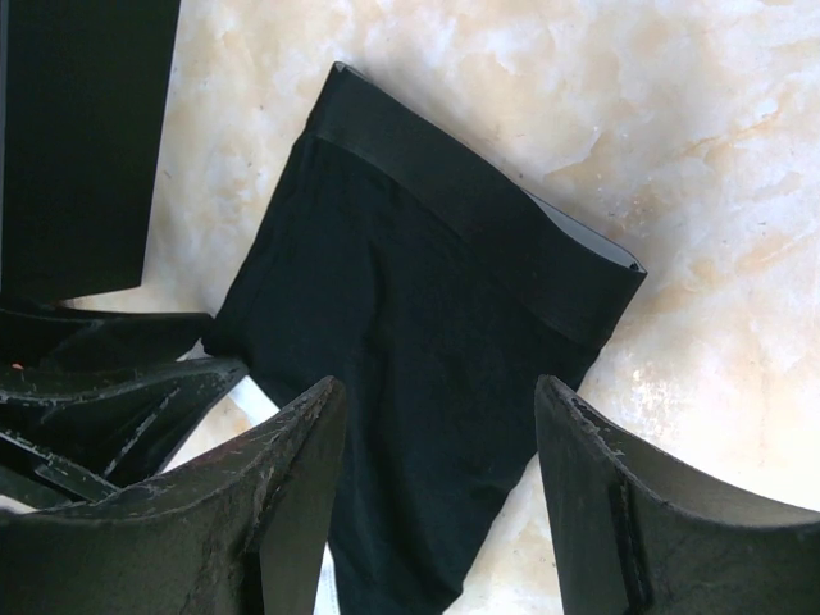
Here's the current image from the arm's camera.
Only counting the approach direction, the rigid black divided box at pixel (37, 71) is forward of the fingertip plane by 16 centimetres.
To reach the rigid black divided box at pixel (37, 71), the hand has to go left.
